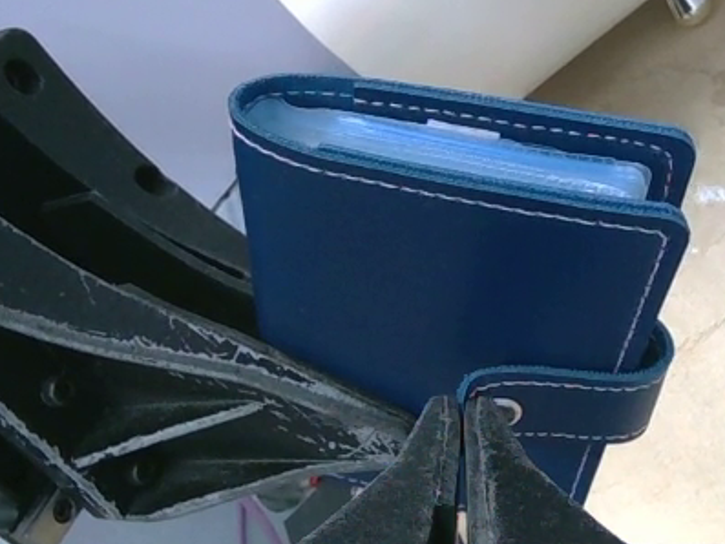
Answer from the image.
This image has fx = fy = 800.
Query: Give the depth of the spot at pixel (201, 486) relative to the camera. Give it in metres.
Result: ~0.190 metres
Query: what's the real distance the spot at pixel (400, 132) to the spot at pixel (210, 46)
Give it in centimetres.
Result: ~61.7 centimetres
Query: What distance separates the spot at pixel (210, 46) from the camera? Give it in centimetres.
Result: ~71.1 centimetres
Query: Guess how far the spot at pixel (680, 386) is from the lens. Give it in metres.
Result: ~0.407 metres
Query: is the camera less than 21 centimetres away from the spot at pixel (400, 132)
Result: yep
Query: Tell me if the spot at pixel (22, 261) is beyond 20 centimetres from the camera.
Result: nope
